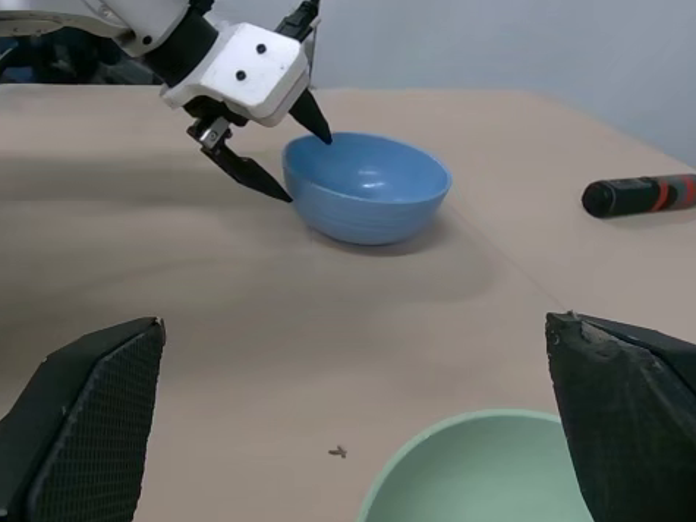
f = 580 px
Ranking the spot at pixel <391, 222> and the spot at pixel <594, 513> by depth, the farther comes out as the spot at pixel <391, 222>.
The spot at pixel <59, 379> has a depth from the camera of 0.070 m.
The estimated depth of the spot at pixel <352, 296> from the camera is 0.391 m.
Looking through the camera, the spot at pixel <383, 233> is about 0.422 m away.
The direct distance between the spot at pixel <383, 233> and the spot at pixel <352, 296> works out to 0.058 m.
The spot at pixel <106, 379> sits 0.073 m from the camera.
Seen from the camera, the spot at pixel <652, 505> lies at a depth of 0.073 m.
